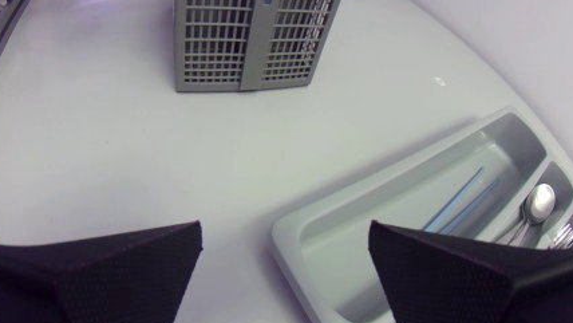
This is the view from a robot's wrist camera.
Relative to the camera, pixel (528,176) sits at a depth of 28 cm.
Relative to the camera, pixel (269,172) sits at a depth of 24 cm.
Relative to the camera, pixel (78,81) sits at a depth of 26 cm.
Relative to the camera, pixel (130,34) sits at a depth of 32 cm.
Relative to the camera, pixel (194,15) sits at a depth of 21 cm.
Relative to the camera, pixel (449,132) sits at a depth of 34 cm.
